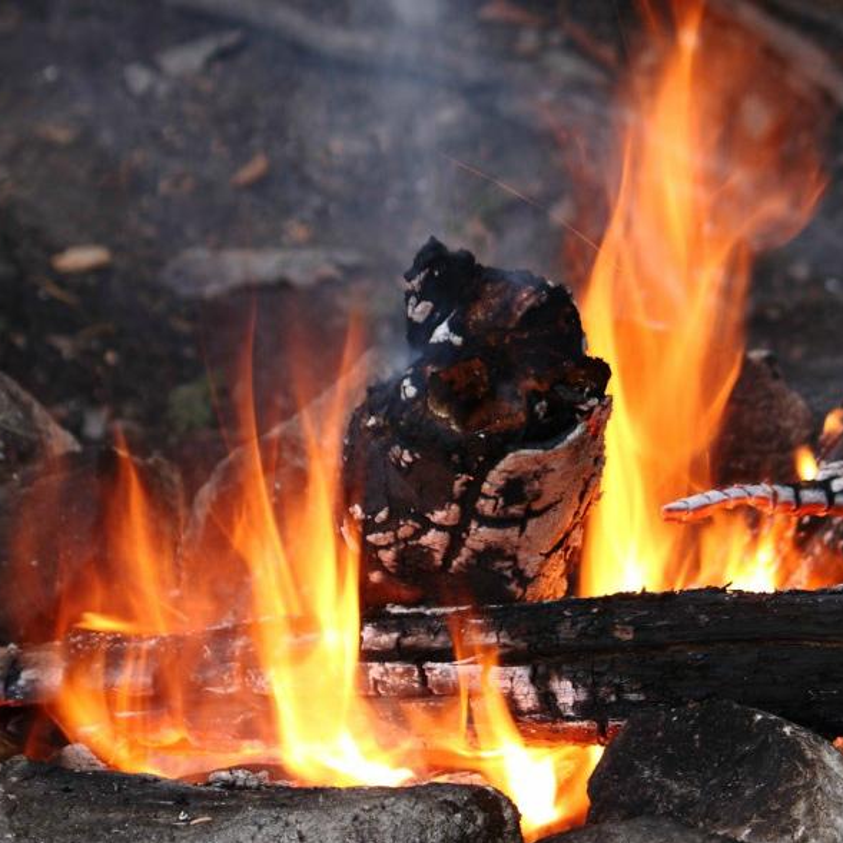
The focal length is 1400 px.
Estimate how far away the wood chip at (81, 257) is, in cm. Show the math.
Edges: (51, 262), (112, 255)
Actual span ≈ 25.5 cm
Span in pixels = √((112 − 51)² + (262 − 255)²) = 61 px
Distance = focal length × actual span ÷ span in pixels = 1400 × 25.5 ÷ 61 = 585.2 cm
